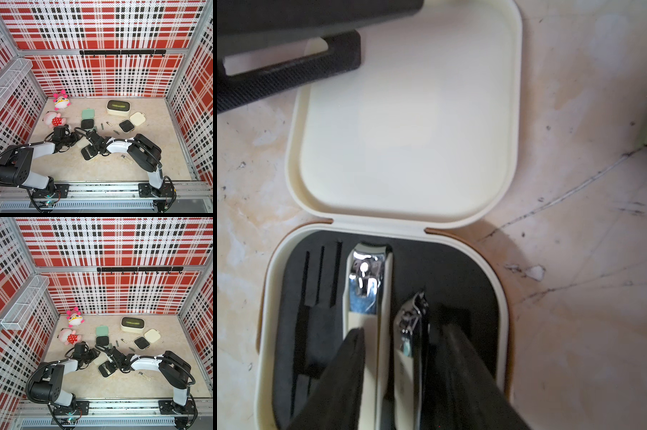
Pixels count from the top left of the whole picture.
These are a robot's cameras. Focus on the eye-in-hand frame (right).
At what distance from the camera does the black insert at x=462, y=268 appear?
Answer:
roughly 10.1 cm
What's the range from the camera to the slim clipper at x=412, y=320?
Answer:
roughly 10.0 cm
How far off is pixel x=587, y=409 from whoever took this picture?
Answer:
roughly 10.5 cm
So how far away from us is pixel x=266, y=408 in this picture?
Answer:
roughly 10.6 cm
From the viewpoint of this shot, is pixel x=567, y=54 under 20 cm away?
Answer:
yes
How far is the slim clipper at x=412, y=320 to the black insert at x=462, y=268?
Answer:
roughly 2.9 cm
